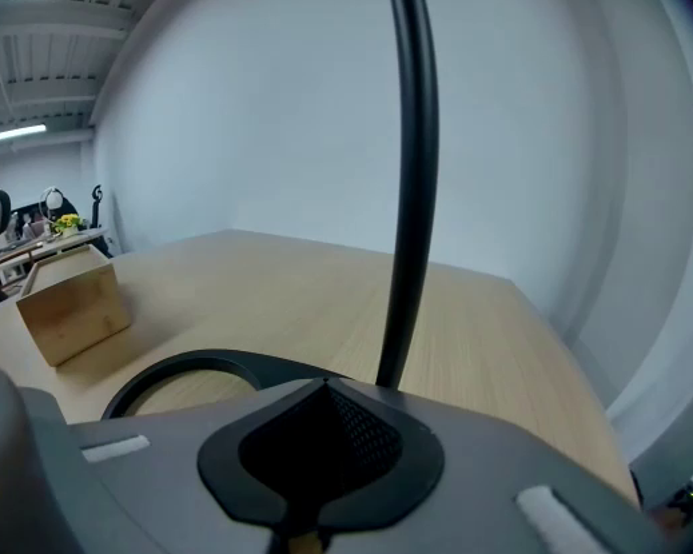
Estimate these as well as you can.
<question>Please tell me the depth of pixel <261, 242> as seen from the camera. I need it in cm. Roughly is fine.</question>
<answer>Pixel <261, 242> sits about 58 centimeters away.</answer>
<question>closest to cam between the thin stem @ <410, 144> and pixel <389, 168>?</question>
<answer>The thin stem @ <410, 144> is nearer the lens.</answer>
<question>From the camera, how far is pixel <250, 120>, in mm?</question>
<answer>Its depth is about 571 millimeters.</answer>
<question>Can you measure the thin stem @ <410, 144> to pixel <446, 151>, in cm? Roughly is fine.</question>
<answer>Estimated: 51 centimeters.</answer>
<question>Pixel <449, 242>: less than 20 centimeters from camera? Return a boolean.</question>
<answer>False</answer>
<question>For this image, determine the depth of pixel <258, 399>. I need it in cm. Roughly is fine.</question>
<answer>Around 8 centimeters.</answer>
